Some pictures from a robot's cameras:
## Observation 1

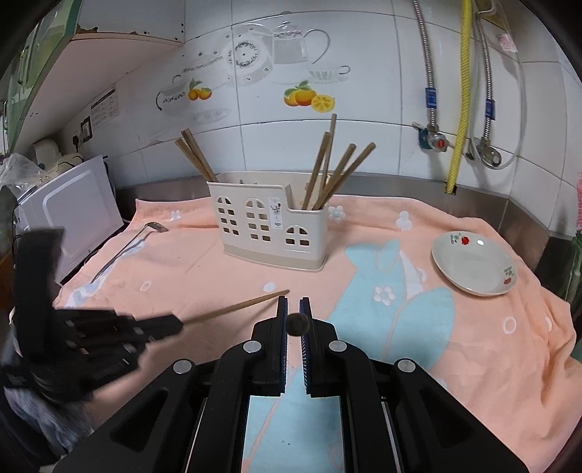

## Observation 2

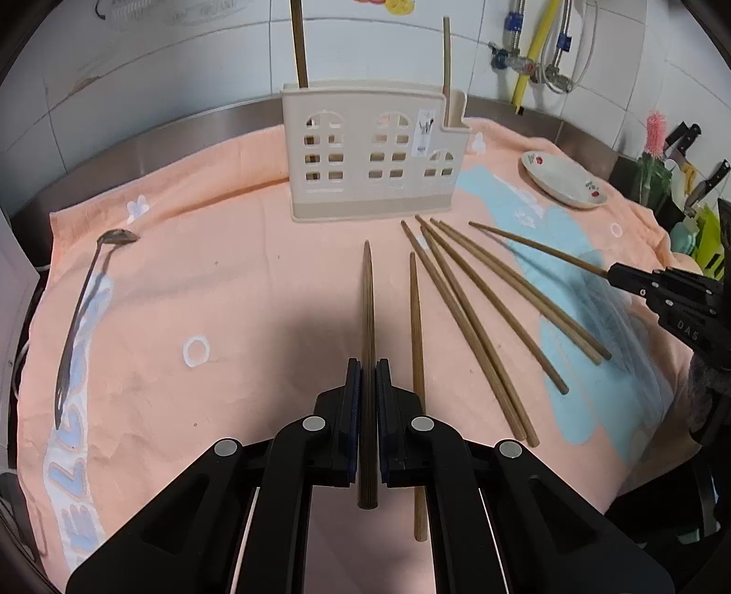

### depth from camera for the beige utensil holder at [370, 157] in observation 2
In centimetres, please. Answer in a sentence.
Looking through the camera, the beige utensil holder at [370, 157] in observation 2 is about 25 centimetres away.

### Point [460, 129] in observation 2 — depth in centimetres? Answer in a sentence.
Along the camera's viewing axis, point [460, 129] in observation 2 is 25 centimetres out.

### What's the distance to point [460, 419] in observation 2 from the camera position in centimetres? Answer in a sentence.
From where the picture was taken, point [460, 419] in observation 2 is about 17 centimetres away.

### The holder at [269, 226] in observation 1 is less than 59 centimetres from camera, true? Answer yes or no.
Yes.

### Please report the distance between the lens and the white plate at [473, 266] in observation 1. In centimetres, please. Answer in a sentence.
The camera's distance to the white plate at [473, 266] in observation 1 comes out to 31 centimetres.

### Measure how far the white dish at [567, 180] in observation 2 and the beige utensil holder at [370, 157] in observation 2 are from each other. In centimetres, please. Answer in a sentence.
A string stretched from the white dish at [567, 180] in observation 2 to the beige utensil holder at [370, 157] in observation 2 would measure 45 centimetres.

